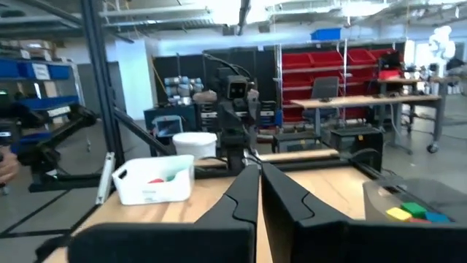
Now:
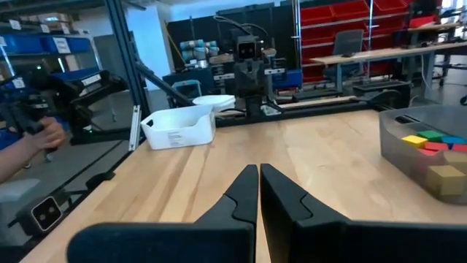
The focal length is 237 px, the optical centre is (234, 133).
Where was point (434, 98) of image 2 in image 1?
[404, 143]
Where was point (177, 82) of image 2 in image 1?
[158, 117]
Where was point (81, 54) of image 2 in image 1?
[61, 81]
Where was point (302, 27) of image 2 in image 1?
[283, 71]
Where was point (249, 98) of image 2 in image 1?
[231, 150]
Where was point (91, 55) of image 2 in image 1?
[72, 83]
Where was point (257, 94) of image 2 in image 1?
[239, 147]
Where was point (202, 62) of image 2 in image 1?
[185, 99]
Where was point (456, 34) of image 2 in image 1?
[418, 88]
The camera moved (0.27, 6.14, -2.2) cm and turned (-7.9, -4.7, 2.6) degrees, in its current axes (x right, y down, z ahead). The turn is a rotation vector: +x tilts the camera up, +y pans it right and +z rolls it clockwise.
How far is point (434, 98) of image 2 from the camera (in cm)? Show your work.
Same point in image 1: (404, 143)
Lens distortion: small
Without the rotation = (404, 143) rotated by (7.9, 4.7, -2.6) degrees = (436, 101)
Shift in y = 101 - 98 = 3 px, too small to triangulate
Depth by eye ≈ 333.9 cm
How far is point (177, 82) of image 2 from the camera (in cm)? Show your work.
Same point in image 1: (158, 117)
Lens distortion: small
Without the rotation = (158, 117) rotated by (7.9, 4.7, -2.6) degrees = (176, 87)
Shift in y = 87 - 82 = 5 px, too small to triangulate
Depth by eye ≈ 272.7 cm
